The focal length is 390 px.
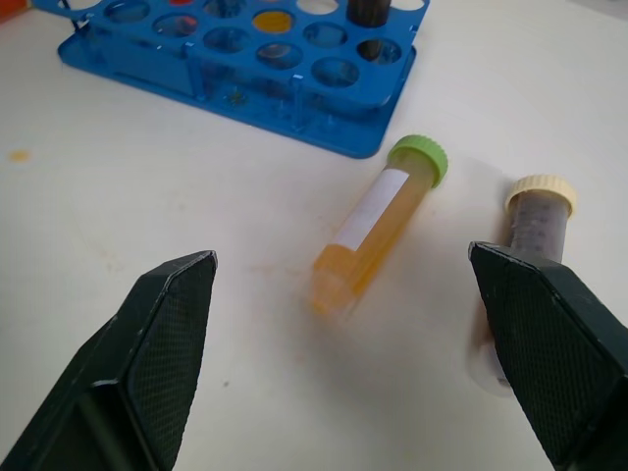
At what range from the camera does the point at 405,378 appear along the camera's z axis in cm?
18.3

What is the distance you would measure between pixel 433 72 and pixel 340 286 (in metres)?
0.21

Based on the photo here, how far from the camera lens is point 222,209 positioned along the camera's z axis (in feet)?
0.75

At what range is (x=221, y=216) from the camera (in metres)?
0.23

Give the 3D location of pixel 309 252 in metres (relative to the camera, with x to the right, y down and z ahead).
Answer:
(0.000, 0.010, 0.217)

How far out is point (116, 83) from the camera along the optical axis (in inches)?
10.86

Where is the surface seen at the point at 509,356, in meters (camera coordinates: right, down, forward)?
(0.042, 0.026, 0.082)

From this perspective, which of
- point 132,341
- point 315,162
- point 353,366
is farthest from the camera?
point 315,162

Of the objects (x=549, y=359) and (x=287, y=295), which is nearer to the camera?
(x=549, y=359)

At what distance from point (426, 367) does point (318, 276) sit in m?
0.07

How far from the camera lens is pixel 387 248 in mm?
199

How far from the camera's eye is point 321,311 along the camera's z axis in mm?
199

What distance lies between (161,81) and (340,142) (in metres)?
0.13

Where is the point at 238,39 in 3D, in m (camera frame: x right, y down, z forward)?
(-0.046, -0.126, 0.250)

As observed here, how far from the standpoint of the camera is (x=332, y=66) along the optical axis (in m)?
0.24

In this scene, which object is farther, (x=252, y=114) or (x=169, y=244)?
(x=252, y=114)

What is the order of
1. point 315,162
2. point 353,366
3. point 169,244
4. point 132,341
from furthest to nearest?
point 315,162 → point 169,244 → point 353,366 → point 132,341

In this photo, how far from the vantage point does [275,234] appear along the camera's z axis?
22.2 centimetres

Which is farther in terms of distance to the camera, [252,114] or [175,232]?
[252,114]

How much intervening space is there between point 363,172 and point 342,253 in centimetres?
8.1

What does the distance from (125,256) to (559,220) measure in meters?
0.23

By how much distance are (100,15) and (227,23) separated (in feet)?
0.27

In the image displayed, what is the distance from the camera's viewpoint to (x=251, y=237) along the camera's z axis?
8.65 inches
